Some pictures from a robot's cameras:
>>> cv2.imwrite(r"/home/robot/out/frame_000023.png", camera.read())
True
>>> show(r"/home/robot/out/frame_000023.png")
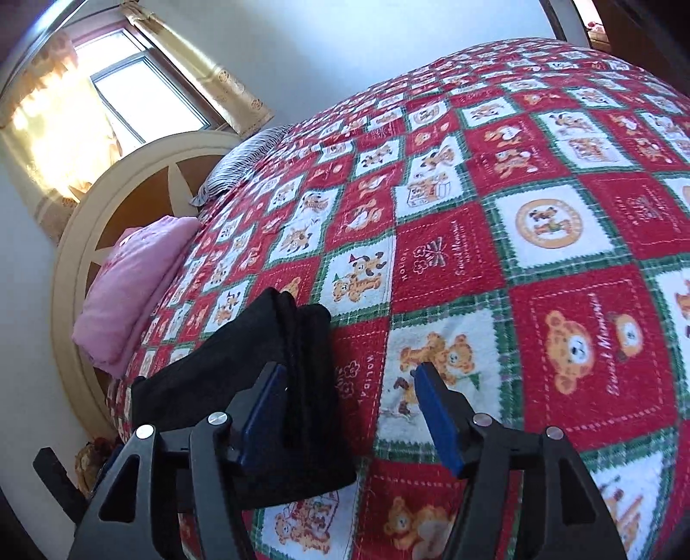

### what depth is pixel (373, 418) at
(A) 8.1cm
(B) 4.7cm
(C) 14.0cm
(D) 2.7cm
C

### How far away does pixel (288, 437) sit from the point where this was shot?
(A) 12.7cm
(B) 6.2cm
A

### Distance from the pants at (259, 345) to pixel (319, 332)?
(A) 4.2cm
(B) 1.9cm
A

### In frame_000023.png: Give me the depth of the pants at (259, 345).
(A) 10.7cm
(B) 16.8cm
B

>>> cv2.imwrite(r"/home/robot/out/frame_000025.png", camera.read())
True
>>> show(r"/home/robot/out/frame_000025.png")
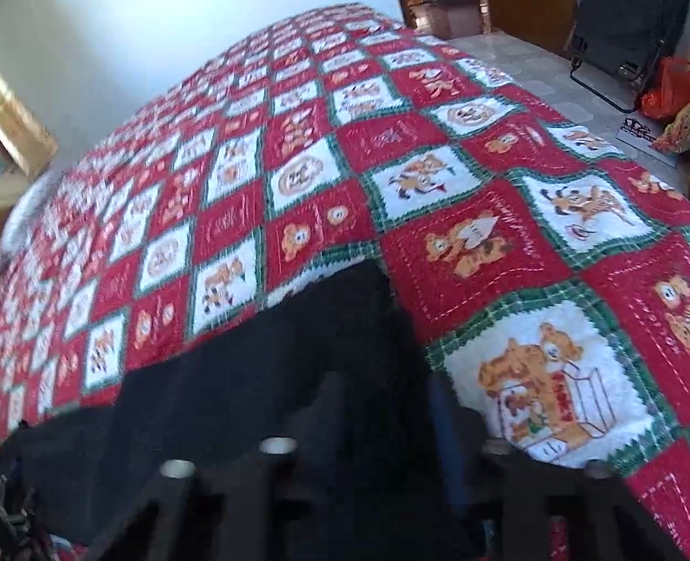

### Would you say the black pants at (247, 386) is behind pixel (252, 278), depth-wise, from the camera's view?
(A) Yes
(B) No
B

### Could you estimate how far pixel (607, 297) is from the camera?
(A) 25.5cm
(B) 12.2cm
B

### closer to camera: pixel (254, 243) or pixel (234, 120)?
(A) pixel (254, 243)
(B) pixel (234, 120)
A

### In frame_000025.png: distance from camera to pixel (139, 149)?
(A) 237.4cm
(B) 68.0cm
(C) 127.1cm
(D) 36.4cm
B

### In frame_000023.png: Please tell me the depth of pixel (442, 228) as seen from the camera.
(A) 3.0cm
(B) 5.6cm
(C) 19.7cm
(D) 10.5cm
C

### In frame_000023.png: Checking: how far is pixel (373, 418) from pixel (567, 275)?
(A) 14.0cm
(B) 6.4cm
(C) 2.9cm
A

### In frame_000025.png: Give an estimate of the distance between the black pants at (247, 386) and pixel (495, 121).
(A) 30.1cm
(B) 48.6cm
A

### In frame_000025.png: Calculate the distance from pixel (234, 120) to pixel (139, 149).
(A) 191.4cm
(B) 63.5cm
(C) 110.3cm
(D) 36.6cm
D

